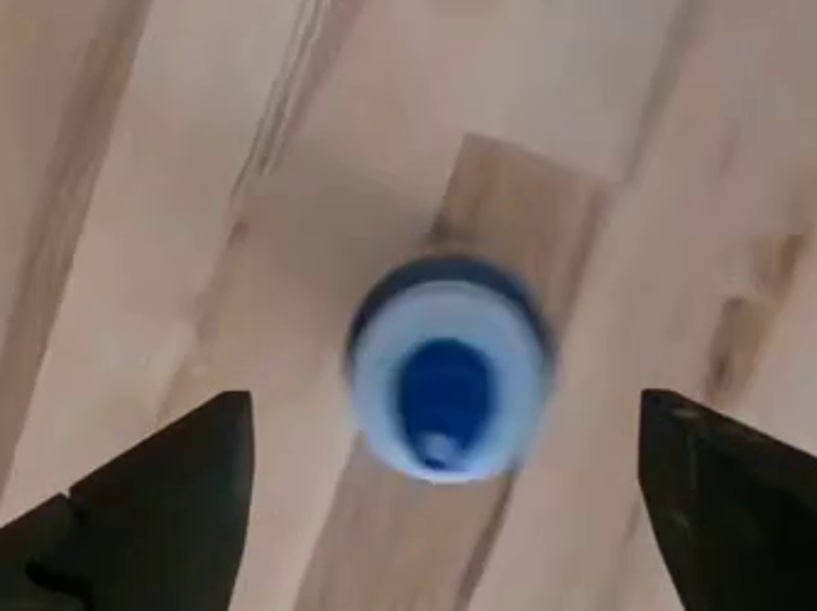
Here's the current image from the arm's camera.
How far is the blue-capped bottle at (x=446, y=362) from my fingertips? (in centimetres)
0.8
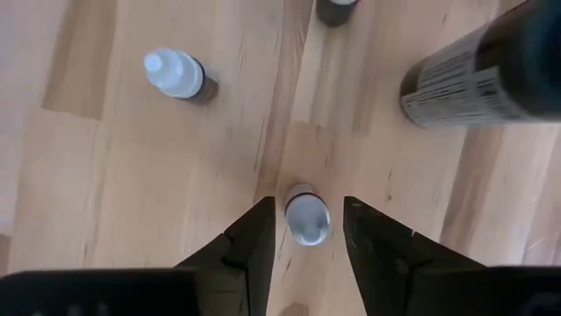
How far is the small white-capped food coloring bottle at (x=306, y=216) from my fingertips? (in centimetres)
0.5
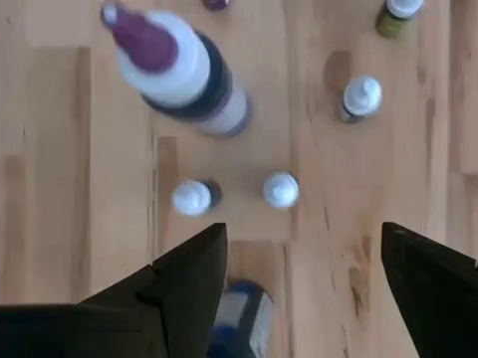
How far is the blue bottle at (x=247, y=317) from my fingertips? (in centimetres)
6.8
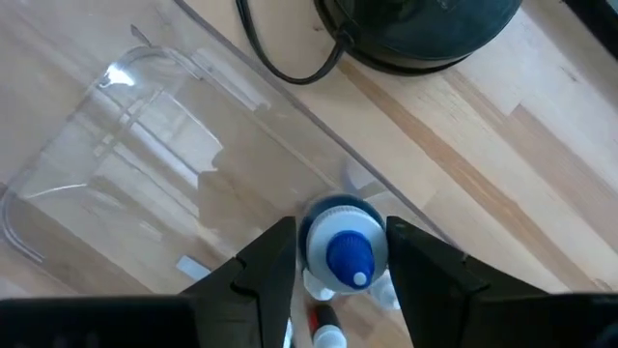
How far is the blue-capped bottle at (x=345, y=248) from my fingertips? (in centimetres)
2.0
